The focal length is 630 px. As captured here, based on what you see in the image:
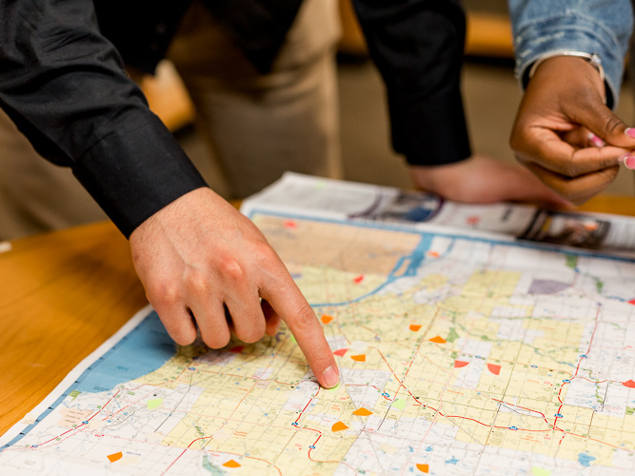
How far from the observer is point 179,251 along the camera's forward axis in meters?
0.58

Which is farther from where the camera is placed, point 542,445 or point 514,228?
point 514,228

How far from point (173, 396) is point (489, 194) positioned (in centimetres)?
55

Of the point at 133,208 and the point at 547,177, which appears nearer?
the point at 133,208

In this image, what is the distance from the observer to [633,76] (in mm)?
1041

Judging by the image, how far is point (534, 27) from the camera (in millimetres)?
801

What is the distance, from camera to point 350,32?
3.01 metres

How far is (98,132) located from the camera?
0.61m

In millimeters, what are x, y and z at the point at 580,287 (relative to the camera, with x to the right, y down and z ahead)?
(295, 55, 704)

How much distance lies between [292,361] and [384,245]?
259mm

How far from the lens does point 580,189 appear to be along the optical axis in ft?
2.36

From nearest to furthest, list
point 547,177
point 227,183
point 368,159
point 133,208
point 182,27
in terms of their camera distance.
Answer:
1. point 133,208
2. point 547,177
3. point 182,27
4. point 227,183
5. point 368,159

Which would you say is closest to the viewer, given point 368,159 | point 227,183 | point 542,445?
point 542,445

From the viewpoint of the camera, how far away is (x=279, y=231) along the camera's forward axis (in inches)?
34.3

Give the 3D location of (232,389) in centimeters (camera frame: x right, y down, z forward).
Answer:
(-8, 14, 59)

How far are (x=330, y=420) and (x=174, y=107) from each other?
2.04 m

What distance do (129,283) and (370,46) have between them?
0.50m

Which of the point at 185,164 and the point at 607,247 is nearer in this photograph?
the point at 185,164

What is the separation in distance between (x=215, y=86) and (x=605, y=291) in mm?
849

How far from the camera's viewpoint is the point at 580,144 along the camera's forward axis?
742 mm

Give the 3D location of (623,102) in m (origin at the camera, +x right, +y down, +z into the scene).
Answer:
(1.21, -0.54, 2.49)

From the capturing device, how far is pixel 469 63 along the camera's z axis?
9.75 ft

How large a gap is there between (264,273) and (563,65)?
45cm
